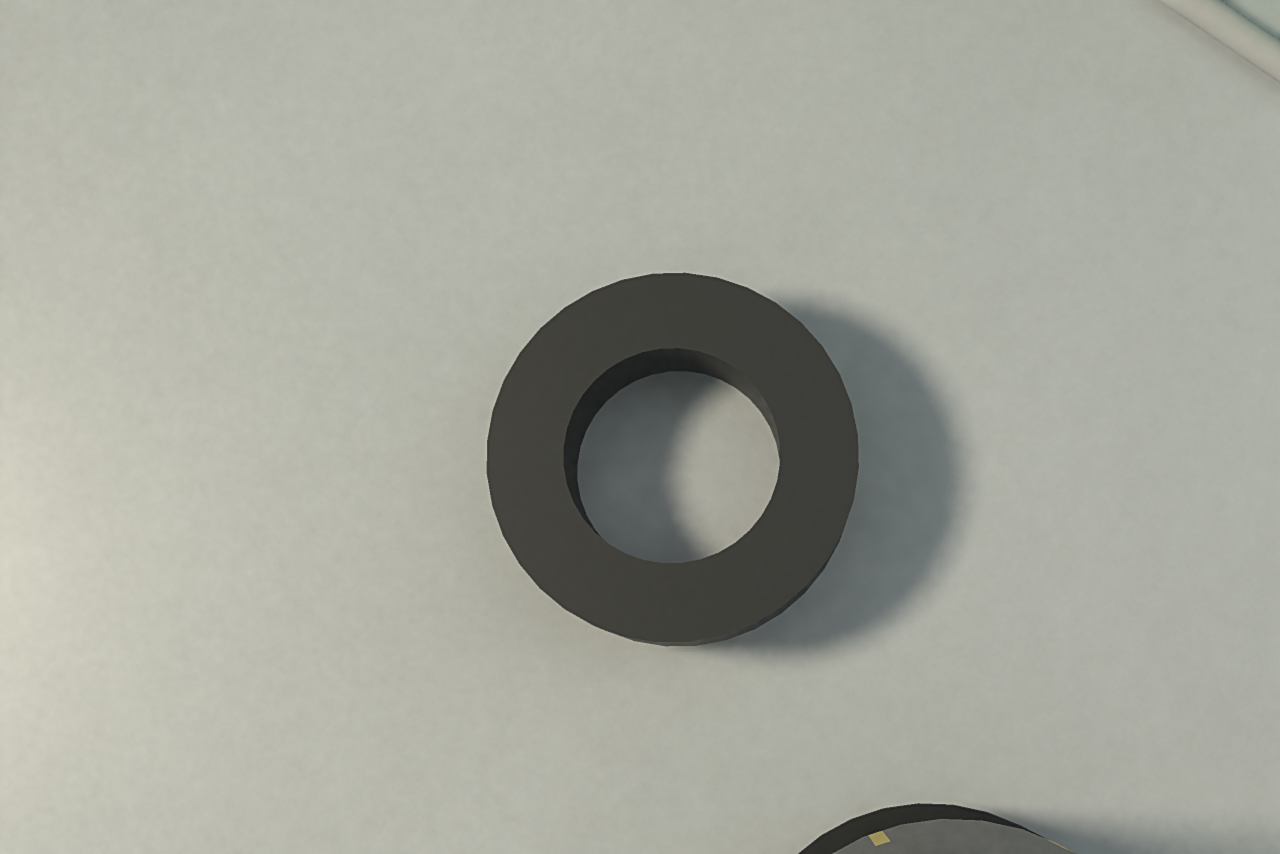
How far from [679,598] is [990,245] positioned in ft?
0.252

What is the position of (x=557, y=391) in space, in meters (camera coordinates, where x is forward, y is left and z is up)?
(0.270, 0.012, 0.005)

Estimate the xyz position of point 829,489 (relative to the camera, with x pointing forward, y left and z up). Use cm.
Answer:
(26.5, -2.8, -0.9)

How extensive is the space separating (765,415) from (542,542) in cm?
4.1

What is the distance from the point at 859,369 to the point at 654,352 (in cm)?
3.6

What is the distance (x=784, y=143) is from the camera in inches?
11.52

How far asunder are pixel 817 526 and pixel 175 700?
10.6cm

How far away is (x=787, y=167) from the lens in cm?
29.2

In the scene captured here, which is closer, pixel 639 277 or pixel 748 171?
pixel 639 277

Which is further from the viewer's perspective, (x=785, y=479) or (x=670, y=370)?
(x=670, y=370)

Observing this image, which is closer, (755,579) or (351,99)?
(755,579)

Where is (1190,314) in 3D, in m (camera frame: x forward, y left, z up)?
(0.284, -0.086, 0.018)

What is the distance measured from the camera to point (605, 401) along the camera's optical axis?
0.944 ft

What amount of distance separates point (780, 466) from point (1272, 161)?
0.310ft

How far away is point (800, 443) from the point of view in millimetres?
266

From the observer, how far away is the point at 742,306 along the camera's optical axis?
27.0 cm

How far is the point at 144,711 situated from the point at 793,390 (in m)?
0.114

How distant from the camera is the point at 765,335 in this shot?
269mm

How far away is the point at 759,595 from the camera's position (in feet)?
0.863

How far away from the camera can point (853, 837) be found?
0.801 ft

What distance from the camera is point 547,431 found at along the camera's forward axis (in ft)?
0.883
